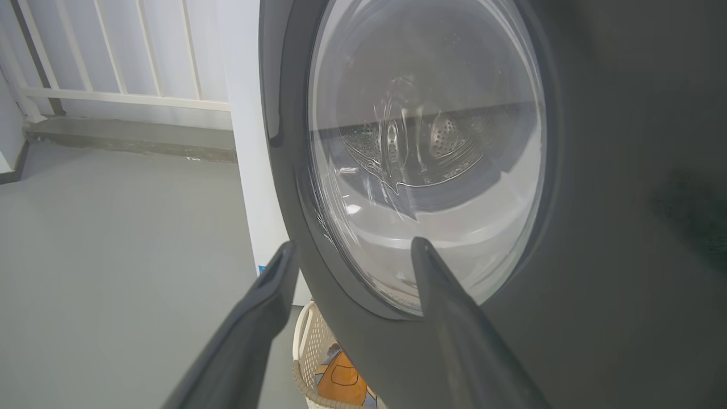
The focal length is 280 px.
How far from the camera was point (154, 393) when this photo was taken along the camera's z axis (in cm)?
46.3

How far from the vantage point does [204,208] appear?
934 millimetres

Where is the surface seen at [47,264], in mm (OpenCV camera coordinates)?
(-789, 169, 663)

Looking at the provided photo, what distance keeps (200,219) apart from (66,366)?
47.0 cm

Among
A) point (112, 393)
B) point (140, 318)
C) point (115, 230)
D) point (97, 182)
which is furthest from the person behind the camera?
point (97, 182)

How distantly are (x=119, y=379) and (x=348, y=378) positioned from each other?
41.2 centimetres

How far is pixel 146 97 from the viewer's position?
1.197 metres

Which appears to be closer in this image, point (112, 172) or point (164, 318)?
point (164, 318)

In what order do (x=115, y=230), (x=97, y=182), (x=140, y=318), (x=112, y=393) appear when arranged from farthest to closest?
1. (x=97, y=182)
2. (x=115, y=230)
3. (x=140, y=318)
4. (x=112, y=393)

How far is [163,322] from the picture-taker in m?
0.576

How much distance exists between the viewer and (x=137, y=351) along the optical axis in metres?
0.520

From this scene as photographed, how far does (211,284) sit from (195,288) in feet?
0.113

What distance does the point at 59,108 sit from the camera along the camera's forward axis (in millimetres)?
1250

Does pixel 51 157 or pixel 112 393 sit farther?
pixel 51 157

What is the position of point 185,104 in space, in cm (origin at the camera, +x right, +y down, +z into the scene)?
(-76.8, -39.9, 120.3)

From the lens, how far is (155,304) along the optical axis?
608 mm

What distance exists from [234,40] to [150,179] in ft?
3.175

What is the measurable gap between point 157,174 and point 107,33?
0.592m

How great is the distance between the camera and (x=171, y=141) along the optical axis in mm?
1161

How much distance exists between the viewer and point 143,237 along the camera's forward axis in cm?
78.0

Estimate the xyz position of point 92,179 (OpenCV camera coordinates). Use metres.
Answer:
(-1.029, -0.068, 1.033)

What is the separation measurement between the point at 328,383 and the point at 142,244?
25.45 inches

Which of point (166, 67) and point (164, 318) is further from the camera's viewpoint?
point (166, 67)
